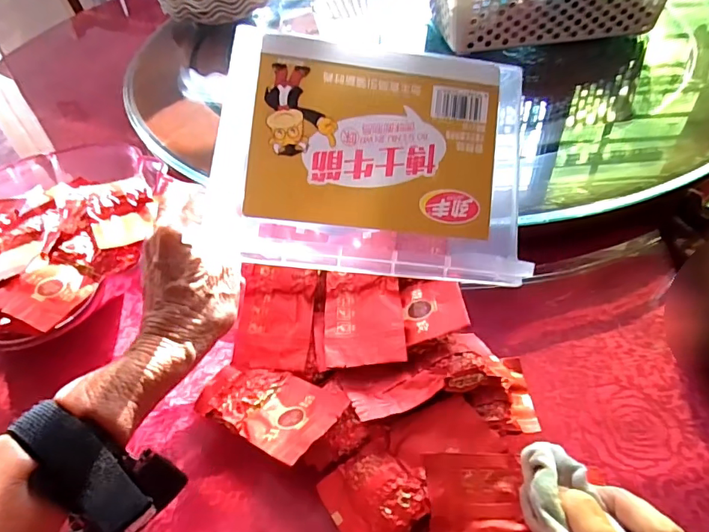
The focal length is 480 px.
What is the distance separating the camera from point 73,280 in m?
0.370

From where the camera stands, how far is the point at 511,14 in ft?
1.849

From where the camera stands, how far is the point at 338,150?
0.261m

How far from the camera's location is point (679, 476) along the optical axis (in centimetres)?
30.4

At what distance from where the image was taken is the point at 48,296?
35.6 cm

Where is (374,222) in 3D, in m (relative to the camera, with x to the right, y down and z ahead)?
(0.011, -0.024, 0.268)

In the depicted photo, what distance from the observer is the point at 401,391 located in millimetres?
319

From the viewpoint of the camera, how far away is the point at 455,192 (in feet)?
0.879

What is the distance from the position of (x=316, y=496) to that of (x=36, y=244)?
0.308 metres

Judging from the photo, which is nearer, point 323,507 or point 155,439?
point 323,507

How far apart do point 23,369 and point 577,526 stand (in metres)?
0.416

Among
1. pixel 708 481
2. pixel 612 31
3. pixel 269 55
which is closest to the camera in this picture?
pixel 269 55

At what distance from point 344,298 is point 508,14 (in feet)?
1.392

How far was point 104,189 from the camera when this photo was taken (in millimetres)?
427

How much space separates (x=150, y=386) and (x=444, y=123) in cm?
21.6

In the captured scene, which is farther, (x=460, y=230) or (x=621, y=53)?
(x=621, y=53)

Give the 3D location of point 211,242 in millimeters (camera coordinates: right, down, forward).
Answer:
(-88, -14, 298)

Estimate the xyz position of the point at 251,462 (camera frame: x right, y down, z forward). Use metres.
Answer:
(-0.070, 0.134, 0.328)

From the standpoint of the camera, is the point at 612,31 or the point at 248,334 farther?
the point at 612,31

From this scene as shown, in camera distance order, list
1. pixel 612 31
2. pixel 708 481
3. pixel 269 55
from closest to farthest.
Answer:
pixel 269 55, pixel 708 481, pixel 612 31

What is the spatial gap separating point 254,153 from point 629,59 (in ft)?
1.869

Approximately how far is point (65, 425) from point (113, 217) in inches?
8.97

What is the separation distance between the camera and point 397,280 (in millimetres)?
360
